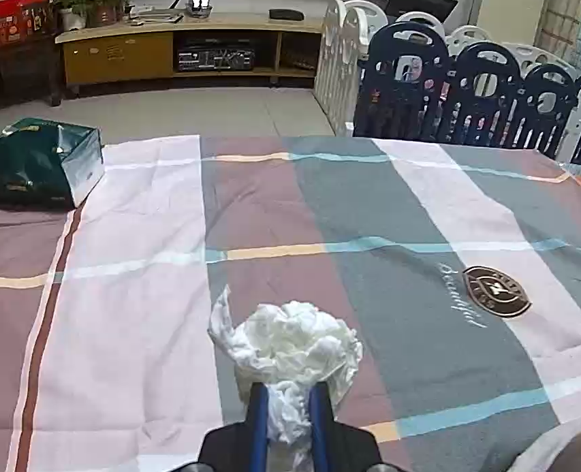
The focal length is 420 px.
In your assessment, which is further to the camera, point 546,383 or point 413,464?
point 546,383

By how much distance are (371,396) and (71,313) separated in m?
0.259

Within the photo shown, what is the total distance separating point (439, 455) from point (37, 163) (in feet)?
1.628

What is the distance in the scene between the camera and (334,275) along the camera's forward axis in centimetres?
39.7

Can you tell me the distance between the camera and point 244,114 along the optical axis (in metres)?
1.987

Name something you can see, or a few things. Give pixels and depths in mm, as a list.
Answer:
- striped tablecloth (141,276): 368 mm
- green box (41,169): 419 mm

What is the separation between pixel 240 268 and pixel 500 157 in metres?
0.582

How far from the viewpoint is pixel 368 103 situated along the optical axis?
63.76 inches

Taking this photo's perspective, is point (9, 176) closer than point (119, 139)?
Yes

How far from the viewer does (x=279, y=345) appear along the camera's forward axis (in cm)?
12.4

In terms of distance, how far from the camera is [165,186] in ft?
1.624

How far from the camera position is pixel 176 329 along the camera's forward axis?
1.062 feet

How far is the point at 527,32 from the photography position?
7.351 ft

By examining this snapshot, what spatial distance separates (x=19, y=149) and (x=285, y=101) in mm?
1897

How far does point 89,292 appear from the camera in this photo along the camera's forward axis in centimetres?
34.6

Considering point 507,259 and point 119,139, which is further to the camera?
point 119,139

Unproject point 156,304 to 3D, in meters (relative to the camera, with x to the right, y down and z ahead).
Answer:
(-0.115, 0.057, 0.344)

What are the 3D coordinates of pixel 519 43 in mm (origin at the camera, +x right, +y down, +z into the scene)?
(1508, -1336, 2293)
